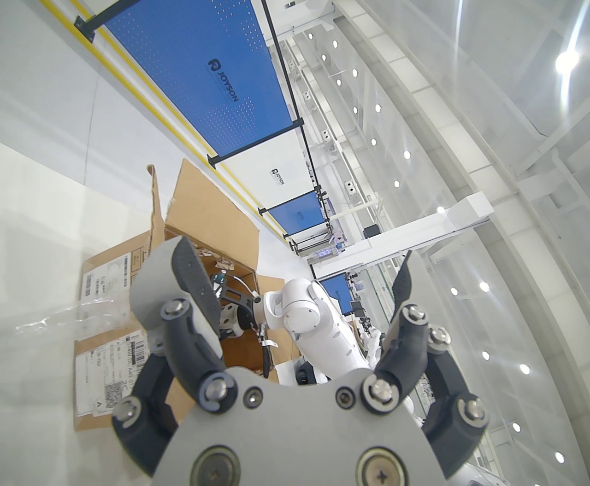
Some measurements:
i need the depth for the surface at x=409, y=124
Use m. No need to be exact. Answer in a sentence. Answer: The surface at x=409, y=124 sits about 5.9 meters away.
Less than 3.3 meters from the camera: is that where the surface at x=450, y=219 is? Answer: no
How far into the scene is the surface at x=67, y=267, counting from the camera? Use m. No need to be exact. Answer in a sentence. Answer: I'd say 0.3 meters.
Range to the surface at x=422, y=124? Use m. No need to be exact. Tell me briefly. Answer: 5.5 meters or so.
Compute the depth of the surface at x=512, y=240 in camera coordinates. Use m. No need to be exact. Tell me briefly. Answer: Roughly 4.1 meters.
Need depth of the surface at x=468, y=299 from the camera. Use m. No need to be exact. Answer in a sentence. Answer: I'd say 5.6 meters.
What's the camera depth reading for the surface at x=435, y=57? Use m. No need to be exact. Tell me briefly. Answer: Approximately 4.9 meters.
